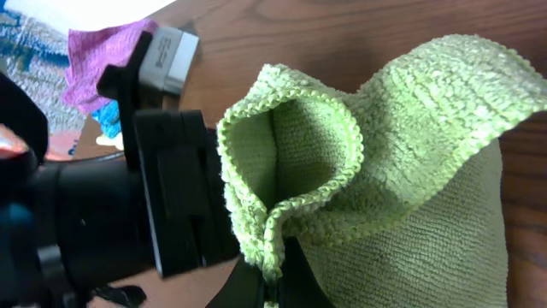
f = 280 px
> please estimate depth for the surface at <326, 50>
That's 0.264 meters.
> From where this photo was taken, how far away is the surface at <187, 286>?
The camera is 0.294 meters from the surface at <187, 286>.
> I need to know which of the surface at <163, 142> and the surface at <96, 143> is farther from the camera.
The surface at <96, 143> is further.
